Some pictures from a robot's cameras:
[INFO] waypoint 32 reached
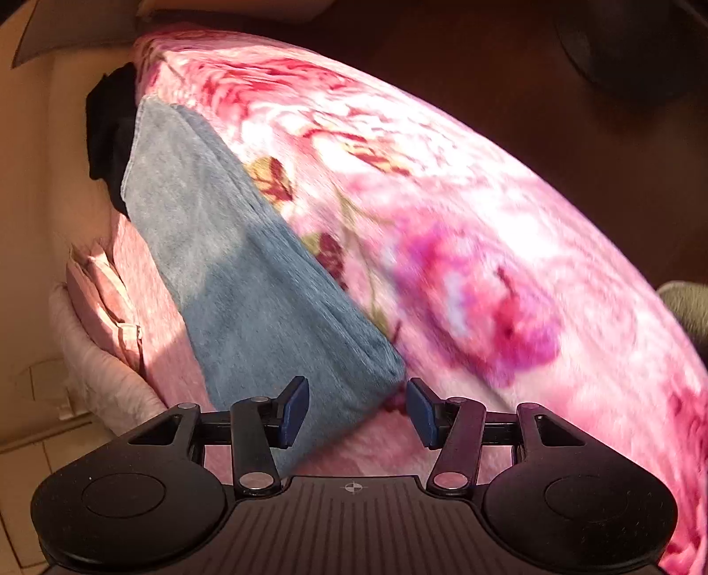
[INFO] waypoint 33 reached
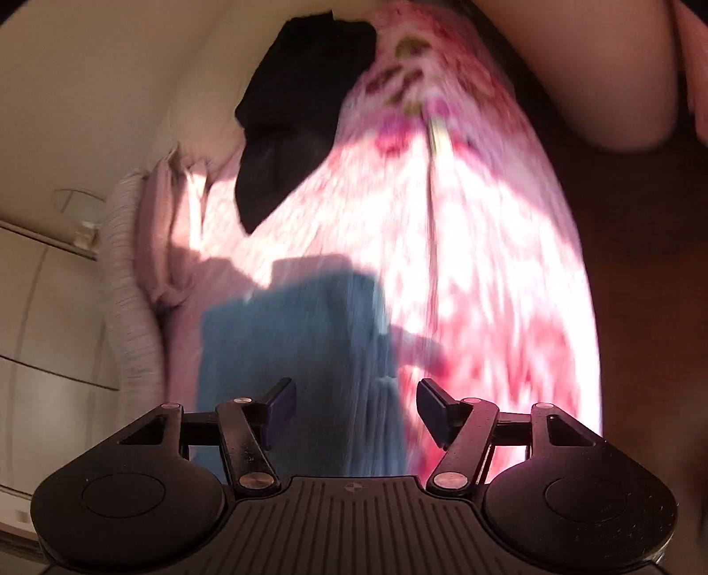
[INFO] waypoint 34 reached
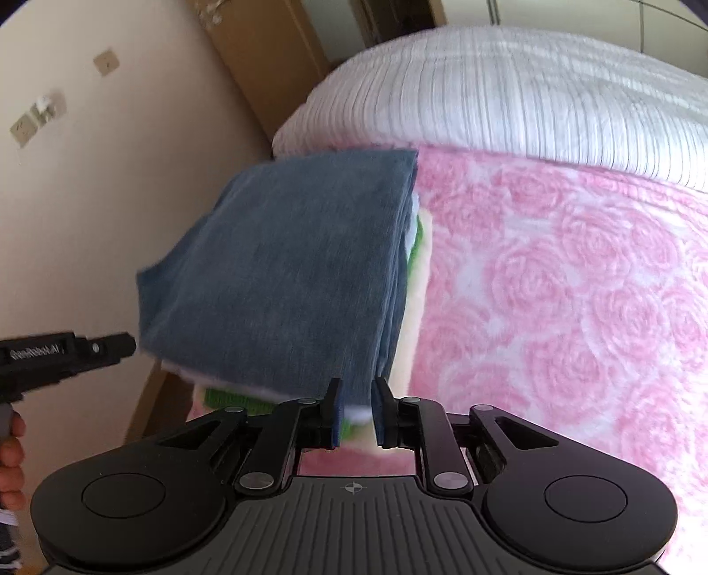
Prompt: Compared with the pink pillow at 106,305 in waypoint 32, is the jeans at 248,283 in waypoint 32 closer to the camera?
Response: Yes.

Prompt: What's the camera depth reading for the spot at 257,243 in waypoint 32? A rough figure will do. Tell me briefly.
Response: It's 222 mm away.

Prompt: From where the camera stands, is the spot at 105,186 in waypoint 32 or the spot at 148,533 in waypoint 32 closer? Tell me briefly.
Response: Closer: the spot at 148,533 in waypoint 32

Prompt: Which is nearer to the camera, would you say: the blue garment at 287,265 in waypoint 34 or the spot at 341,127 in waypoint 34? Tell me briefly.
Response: Pretty sure it's the blue garment at 287,265 in waypoint 34.

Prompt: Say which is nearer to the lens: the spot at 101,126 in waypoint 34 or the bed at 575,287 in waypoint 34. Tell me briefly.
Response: The bed at 575,287 in waypoint 34.

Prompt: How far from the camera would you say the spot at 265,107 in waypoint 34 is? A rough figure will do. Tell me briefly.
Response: I'd say 1205 mm.

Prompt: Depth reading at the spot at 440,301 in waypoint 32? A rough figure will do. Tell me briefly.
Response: It's roughly 157 mm from the lens.

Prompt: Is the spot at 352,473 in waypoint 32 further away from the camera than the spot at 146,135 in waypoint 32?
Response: No.

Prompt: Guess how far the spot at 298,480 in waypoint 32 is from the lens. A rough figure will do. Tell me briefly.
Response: Maybe 59 mm.

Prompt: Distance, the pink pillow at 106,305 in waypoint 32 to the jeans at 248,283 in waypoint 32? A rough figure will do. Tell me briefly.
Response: roughly 885 mm

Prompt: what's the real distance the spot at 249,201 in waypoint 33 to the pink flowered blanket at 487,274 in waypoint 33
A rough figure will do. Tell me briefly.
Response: Looks like 403 mm.

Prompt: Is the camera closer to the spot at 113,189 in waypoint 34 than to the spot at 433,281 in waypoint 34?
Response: No.

